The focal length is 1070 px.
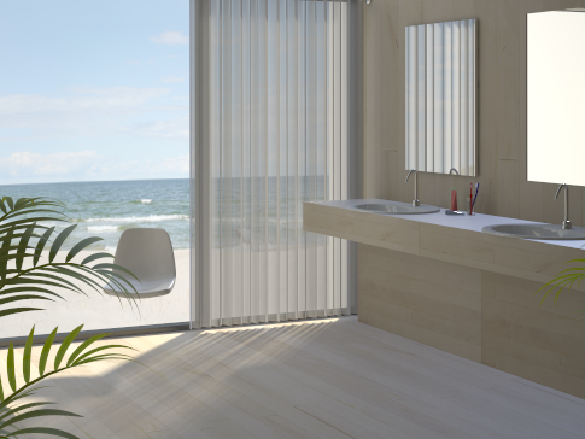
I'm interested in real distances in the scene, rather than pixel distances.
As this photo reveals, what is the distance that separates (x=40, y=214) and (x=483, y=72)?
11434mm

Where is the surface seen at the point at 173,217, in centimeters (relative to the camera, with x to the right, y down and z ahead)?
(-188, -3, 1680)

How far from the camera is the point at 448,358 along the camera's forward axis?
6.00 m

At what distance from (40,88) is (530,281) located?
1186 centimetres

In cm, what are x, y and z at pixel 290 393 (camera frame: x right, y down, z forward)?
(-2, 82, 523)

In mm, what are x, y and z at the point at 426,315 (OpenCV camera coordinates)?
(756, 538, 6307)

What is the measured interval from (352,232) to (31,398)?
6.86 ft

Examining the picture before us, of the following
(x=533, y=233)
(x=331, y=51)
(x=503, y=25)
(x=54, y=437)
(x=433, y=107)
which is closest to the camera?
(x=54, y=437)

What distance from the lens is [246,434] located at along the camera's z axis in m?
4.59

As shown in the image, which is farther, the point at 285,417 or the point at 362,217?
the point at 362,217

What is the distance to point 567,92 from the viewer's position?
5395mm

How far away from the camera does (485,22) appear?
5.88m

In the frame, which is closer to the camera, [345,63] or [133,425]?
[133,425]

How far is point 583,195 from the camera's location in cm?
535

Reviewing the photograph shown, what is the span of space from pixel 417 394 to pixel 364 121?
2.26 metres

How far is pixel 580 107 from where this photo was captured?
5.32m

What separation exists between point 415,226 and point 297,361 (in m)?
0.97

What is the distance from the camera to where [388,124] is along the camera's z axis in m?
6.75

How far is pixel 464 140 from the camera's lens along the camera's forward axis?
6073mm

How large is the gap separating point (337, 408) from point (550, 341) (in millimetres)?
1161

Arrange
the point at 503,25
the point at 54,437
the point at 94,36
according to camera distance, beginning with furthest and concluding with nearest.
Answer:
the point at 94,36 → the point at 503,25 → the point at 54,437

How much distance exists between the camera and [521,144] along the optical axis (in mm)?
5704

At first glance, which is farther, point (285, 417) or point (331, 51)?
point (331, 51)
